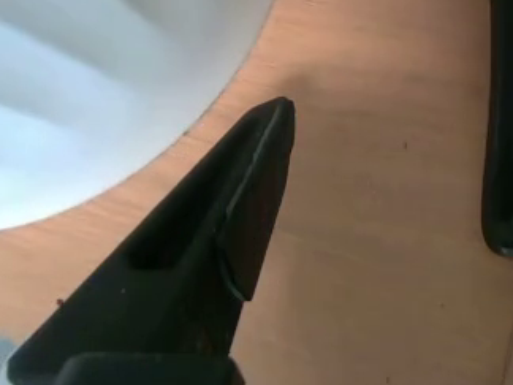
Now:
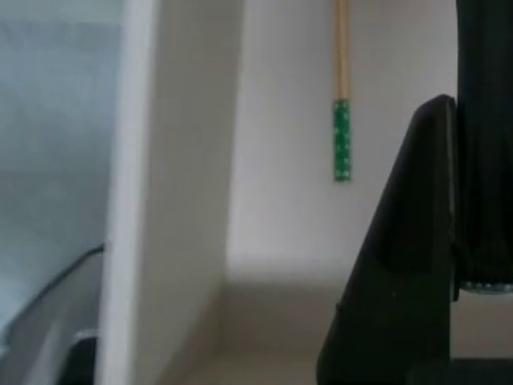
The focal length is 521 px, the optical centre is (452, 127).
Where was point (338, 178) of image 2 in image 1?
out of view
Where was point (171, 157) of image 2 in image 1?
out of view
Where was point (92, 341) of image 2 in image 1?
out of view
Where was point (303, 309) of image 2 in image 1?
out of view
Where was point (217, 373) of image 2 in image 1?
out of view
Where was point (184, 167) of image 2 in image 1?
out of view
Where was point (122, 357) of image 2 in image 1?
out of view
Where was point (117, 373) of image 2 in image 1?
out of view
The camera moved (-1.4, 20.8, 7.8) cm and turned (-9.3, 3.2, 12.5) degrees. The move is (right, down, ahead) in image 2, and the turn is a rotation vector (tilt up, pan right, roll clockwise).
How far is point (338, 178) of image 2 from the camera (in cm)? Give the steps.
Same point in image 1: out of view, so can't triangulate
Depth: about 45.7 cm
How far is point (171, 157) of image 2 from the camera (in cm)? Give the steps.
Same point in image 1: out of view, so can't triangulate
Depth: about 34.9 cm
